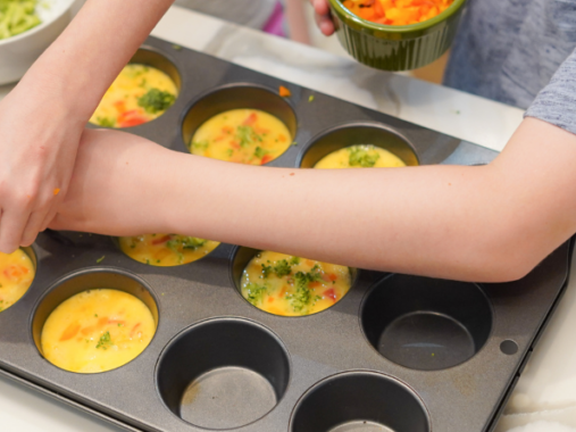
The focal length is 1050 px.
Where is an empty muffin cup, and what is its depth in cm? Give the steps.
Pixel: (426, 321)
Endpoints: (361, 316), (490, 325)
Size in the image = √((490 − 361)² + (325 − 316)²) = 129 px
Actual size ≈ 7.2 cm
Distance = focal length × actual size ÷ size in the image = 1050 × 7.2 ÷ 129 = 58.6 cm
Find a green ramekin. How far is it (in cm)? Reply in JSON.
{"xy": [394, 36], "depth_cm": 60.0}
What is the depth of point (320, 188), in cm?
55.7
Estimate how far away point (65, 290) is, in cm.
60.2
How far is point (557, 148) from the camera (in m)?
0.520
